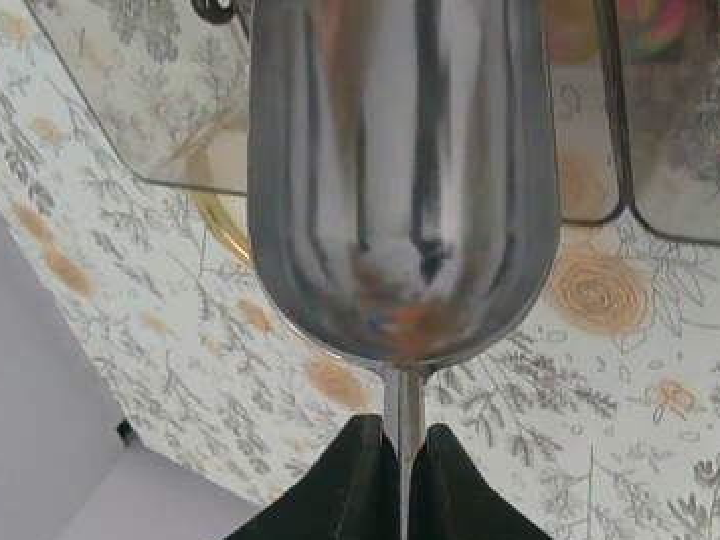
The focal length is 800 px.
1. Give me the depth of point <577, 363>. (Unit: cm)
29.3 centimetres.
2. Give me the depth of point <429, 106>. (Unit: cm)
12.1 centimetres.
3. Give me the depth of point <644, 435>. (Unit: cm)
30.0 centimetres.
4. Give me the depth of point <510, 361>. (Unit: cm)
31.5 centimetres.
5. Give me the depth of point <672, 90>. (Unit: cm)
19.9 centimetres.
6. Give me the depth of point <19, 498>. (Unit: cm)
63.2 centimetres.
